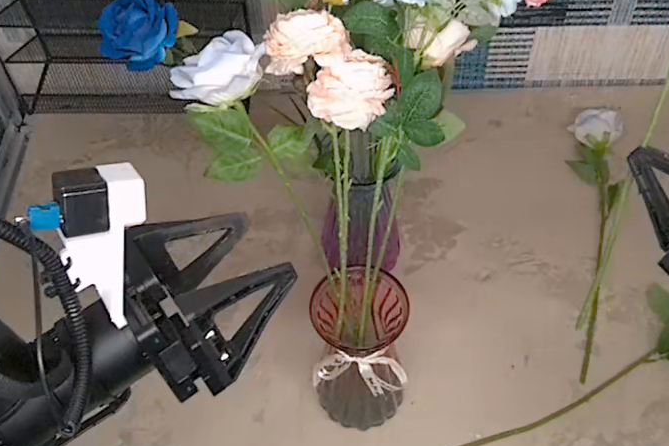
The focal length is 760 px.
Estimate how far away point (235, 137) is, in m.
0.683
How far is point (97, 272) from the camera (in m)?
0.440
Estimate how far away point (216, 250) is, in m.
0.539
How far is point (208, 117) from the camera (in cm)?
67.2
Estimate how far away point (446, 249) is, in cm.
105.0
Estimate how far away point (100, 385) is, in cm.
45.5
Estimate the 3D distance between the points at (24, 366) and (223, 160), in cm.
30.4
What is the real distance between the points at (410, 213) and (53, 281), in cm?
70.3
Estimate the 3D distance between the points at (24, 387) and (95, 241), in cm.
9.0
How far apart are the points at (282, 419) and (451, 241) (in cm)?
33.7
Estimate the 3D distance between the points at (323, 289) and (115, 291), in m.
0.345
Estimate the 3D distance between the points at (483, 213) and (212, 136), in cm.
52.1
